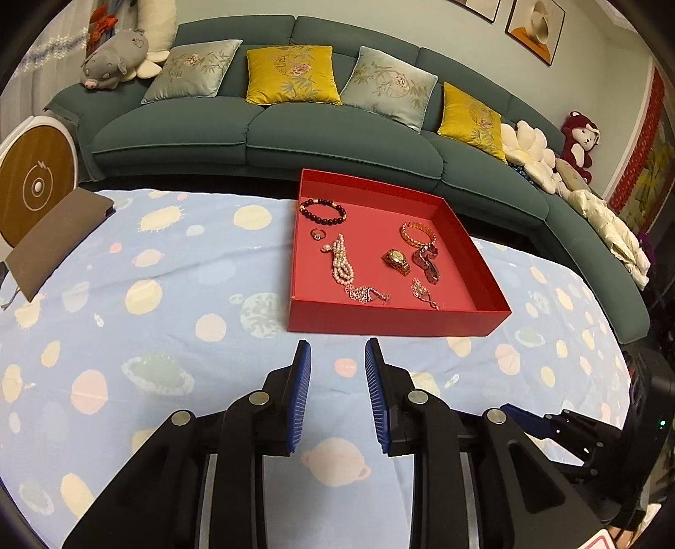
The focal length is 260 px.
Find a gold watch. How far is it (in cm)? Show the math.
Location: (395, 259)
Endpoints: (386, 252), (410, 271)
Size in the image = sqrt((410 - 386)^2 + (271 - 252)^2) = 31 px
Physical size: about 3.8 cm
Depth = focal length * physical size / size in the image = 260 * 3.8 / 31 = 31.9 cm
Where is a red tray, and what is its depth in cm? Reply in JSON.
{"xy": [392, 321], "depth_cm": 23.1}
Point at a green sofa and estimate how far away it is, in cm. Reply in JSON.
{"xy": [295, 134], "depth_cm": 73.5}
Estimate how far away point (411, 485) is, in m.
0.157
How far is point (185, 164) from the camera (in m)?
0.745
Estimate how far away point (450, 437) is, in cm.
5.9
